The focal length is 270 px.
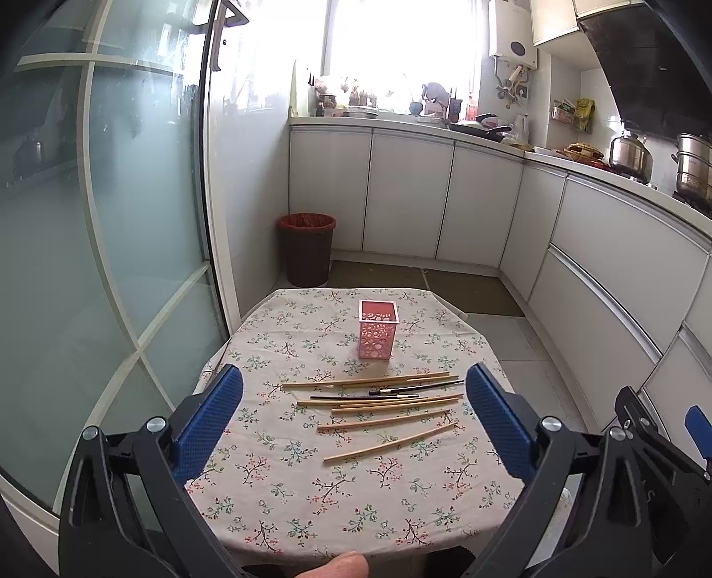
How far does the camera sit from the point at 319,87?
4.670 feet

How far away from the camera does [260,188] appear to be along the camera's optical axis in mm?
964

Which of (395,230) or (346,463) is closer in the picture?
(346,463)

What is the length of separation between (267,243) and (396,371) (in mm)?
836

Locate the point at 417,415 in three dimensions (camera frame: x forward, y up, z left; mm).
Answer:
(441, -219, -108)

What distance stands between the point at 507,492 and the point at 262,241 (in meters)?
1.12

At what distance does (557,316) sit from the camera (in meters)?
0.89

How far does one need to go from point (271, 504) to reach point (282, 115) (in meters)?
1.33

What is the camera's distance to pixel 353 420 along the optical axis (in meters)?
0.43

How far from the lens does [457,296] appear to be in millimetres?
1308

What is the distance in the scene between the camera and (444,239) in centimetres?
140.1

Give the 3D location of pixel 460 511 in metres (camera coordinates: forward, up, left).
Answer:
(0.284, -0.324, -0.154)

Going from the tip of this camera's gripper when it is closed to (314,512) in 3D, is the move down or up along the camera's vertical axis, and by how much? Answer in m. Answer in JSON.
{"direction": "down", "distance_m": 0.272}

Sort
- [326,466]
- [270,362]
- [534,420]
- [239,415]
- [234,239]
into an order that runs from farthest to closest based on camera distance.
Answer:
1. [234,239]
2. [270,362]
3. [239,415]
4. [326,466]
5. [534,420]

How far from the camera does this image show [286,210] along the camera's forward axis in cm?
133.5

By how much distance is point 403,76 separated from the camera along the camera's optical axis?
1449 millimetres

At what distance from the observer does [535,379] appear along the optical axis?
0.84 metres

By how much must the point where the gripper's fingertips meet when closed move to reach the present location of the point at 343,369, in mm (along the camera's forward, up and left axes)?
(405, -121, 24)

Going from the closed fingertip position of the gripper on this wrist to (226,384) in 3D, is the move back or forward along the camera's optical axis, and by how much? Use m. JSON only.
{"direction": "back", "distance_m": 0.035}

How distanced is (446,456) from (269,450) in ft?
0.94

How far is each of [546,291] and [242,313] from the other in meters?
1.24

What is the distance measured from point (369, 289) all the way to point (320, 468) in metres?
0.51

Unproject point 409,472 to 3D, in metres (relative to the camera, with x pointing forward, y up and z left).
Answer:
(0.349, -0.278, -0.082)

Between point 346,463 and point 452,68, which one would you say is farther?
point 452,68

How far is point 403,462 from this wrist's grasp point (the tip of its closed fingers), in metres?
0.34

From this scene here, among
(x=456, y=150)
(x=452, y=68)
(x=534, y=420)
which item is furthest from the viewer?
(x=452, y=68)

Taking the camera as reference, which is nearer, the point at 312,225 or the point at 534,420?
the point at 534,420
